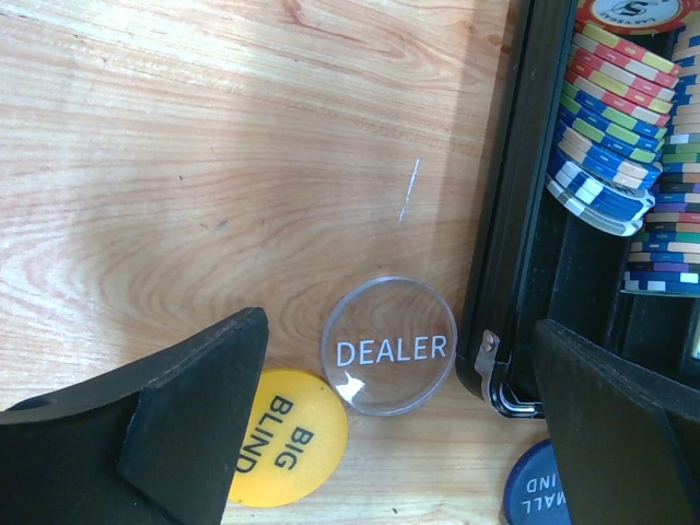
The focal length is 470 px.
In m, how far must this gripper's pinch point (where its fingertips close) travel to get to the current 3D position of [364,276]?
0.024

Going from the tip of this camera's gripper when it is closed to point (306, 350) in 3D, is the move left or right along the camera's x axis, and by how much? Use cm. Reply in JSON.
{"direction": "left", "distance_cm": 3.0}

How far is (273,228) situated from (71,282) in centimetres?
5.8

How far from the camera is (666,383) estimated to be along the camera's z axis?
0.087m

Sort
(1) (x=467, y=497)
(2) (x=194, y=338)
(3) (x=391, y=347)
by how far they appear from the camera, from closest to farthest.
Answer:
(2) (x=194, y=338)
(3) (x=391, y=347)
(1) (x=467, y=497)

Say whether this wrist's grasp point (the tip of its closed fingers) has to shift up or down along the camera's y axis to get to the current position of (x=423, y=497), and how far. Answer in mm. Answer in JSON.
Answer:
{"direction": "down", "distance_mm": 74}

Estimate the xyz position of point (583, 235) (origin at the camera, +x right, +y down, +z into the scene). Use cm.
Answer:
(8.9, -1.0, 17.2)

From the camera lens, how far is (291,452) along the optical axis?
0.530 feet

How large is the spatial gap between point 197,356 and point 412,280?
0.275 ft

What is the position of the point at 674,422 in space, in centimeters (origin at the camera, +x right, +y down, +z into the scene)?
(5.0, 2.5, 6.7)

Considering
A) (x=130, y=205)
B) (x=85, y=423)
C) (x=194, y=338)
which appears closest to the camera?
(x=85, y=423)

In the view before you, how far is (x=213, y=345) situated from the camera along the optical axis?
115 mm

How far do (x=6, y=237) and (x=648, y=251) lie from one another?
19.8 centimetres

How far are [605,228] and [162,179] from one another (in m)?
0.134

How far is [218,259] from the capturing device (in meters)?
0.151

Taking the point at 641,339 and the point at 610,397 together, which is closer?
the point at 610,397

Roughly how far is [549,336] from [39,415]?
114 mm

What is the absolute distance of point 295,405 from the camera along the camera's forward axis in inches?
6.28

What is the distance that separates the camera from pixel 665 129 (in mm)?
140

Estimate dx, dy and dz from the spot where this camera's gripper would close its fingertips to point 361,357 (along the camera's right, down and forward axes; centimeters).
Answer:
(-1.1, 1.3, 1.7)

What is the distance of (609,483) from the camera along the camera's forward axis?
0.088 metres

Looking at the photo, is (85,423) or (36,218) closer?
(85,423)

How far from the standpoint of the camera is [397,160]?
16.1 centimetres

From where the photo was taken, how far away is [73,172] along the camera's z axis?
0.451 feet

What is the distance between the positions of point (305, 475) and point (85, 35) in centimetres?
14.8

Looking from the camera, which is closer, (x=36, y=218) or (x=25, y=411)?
(x=25, y=411)

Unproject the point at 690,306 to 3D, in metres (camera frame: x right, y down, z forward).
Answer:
(0.138, 0.018, 0.176)
